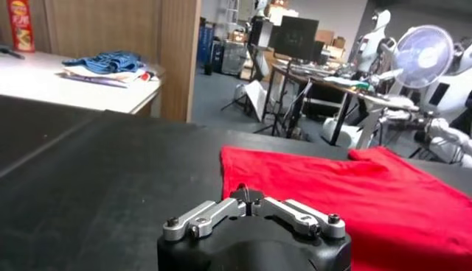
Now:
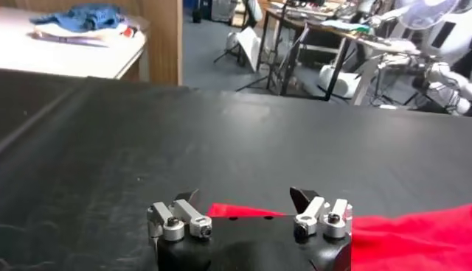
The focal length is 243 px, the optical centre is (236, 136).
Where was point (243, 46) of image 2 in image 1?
[250, 96]
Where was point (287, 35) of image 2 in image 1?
[292, 90]
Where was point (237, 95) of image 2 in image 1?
[242, 134]
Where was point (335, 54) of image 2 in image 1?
[337, 108]
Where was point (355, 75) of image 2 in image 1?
[358, 128]
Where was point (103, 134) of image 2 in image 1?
[114, 159]
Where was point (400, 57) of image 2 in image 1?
[401, 112]
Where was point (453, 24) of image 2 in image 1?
[448, 85]
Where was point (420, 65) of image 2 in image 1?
[420, 120]
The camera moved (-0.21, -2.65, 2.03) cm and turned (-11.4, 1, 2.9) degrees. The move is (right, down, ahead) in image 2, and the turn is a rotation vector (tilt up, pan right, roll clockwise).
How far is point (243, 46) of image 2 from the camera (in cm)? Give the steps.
In image 1: (250, 96)
Lens distortion: small
Without the rotation = (250, 96) rotated by (11.4, -1, -2.9) degrees = (243, 43)
Shift in y = 43 − 46 = -3 px, too small to triangulate
Estimated depth ≈ 305.4 cm
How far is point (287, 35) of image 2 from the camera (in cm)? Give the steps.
In image 1: (292, 90)
Lens distortion: small
Without the rotation = (292, 90) rotated by (11.4, -1, -2.9) degrees = (287, 35)
Shift in x = 287 − 287 = 0 px, too small to triangulate
Estimated depth ≈ 374.9 cm
